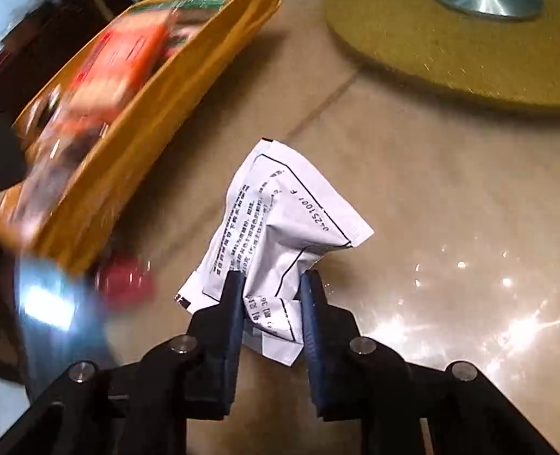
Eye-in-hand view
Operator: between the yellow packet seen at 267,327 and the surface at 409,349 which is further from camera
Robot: not in this picture
Operator: Depth check: is the white packet seen at 279,232 in front of the surface at 480,95 from the camera's point of view? Return a boolean.
Robot: true
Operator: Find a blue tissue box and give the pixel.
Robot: not visible
